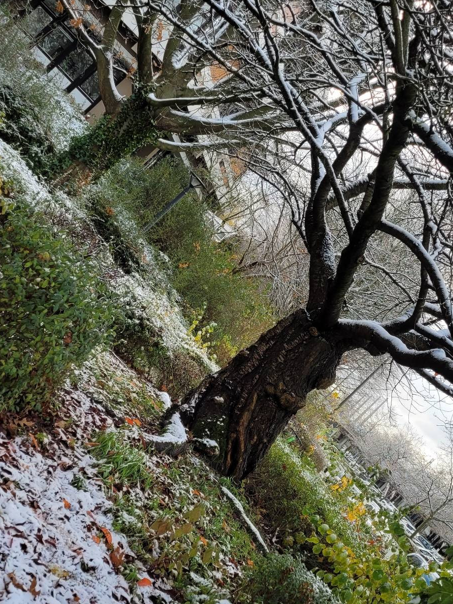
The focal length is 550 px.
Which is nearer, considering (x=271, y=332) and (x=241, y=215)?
(x=271, y=332)

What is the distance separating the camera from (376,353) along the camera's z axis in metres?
5.64

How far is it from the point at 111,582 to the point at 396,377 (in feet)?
19.6

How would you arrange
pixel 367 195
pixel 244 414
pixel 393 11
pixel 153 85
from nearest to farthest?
1. pixel 393 11
2. pixel 367 195
3. pixel 244 414
4. pixel 153 85

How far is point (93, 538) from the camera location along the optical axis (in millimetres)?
3817

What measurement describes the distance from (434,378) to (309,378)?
136 cm

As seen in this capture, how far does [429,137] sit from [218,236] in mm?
12016

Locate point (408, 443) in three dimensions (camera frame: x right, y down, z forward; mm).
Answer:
(11054, 8582, 32379)

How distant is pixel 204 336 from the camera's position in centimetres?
1307

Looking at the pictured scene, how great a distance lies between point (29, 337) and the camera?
150 inches

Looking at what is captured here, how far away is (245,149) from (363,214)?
4.48 metres

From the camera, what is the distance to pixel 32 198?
7070 mm

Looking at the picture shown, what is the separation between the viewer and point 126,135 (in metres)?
11.5

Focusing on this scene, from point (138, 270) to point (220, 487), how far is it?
627 centimetres

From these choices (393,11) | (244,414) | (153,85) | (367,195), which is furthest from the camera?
(153,85)

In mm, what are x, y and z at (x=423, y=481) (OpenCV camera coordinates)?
(10760, 9827, 29001)

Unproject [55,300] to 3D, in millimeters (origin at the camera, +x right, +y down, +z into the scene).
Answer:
(-1131, -5, 3852)

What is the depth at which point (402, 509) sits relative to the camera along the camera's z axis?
4.69 metres

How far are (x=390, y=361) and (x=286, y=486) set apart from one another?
2500 mm

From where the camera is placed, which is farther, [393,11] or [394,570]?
[394,570]

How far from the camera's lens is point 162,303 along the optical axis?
1095 cm

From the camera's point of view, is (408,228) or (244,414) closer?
(244,414)

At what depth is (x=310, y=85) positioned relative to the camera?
22.1 feet
